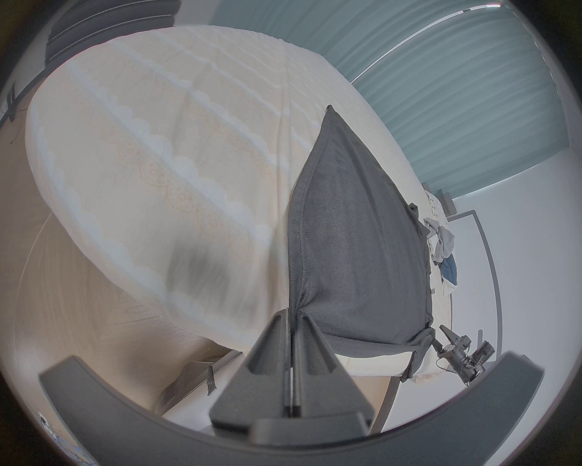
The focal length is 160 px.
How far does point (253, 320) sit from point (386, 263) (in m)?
0.217

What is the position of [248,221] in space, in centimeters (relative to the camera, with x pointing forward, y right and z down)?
(12.0, -3.3, -0.9)

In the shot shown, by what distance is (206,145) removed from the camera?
0.367 ft

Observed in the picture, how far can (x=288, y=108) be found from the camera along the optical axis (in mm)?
194

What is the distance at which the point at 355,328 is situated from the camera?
149 millimetres

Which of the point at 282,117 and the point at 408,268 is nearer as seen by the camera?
the point at 282,117

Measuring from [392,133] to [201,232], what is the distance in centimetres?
179.6

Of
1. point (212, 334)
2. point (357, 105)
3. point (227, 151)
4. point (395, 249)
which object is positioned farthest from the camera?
point (357, 105)

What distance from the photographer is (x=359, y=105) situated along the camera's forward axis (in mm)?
550

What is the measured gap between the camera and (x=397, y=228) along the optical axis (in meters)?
0.295

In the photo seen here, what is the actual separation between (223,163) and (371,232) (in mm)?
209

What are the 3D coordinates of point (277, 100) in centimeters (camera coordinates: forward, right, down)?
(18.9, -1.9, -19.6)

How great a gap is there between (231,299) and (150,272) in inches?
2.25

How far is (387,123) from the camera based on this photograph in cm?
113.5

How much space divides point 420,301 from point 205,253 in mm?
492

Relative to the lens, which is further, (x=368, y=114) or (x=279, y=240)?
(x=368, y=114)

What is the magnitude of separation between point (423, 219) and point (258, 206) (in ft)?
2.847

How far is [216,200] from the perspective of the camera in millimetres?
108

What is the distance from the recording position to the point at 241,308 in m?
0.103

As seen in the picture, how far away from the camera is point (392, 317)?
0.204 metres

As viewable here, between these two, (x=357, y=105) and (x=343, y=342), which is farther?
(x=357, y=105)

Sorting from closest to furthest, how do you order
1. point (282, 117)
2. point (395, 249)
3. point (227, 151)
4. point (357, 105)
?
1. point (227, 151)
2. point (282, 117)
3. point (395, 249)
4. point (357, 105)

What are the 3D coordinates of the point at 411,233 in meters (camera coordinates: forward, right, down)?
(0.366, 0.334, 0.001)
